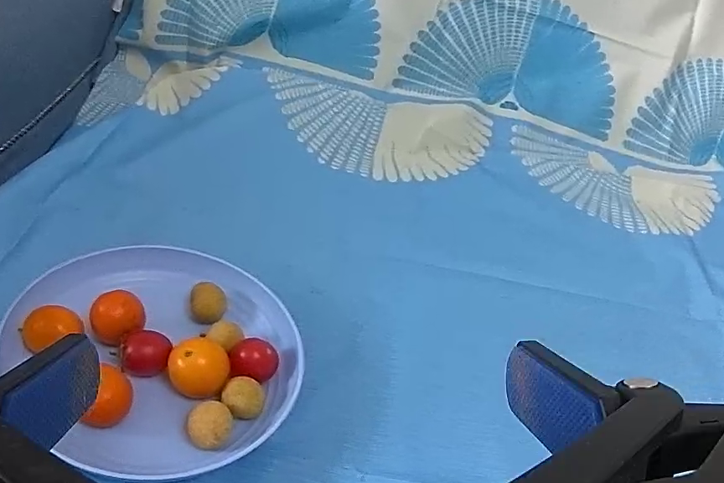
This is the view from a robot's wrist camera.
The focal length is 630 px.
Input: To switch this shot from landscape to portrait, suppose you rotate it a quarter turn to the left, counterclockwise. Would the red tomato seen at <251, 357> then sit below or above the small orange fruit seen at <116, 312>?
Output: above
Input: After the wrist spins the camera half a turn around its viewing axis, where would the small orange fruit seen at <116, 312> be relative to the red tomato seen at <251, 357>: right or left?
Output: right
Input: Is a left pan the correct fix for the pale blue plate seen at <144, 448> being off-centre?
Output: yes
